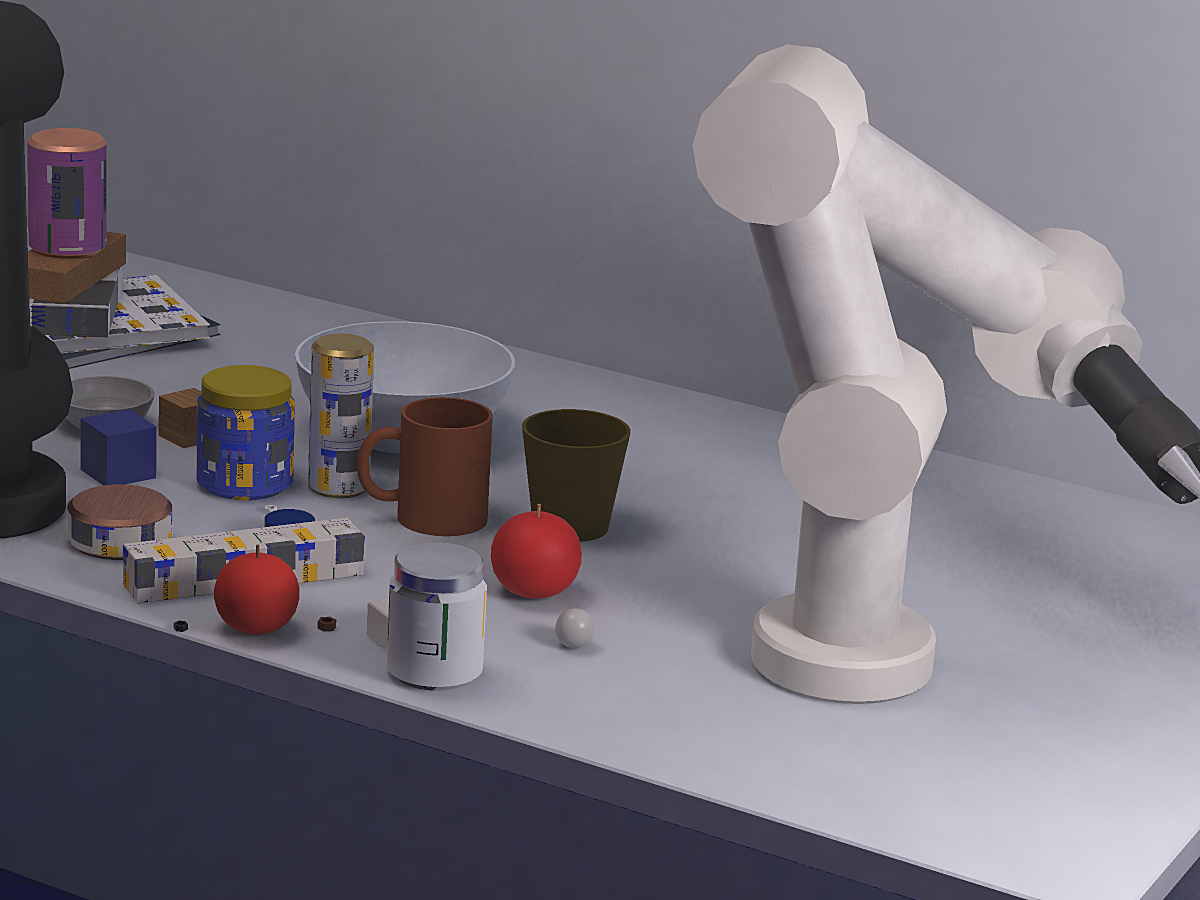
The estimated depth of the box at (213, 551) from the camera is 8 ft.
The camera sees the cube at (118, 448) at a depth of 9 ft.
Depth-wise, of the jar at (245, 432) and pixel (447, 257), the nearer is the jar at (245, 432).
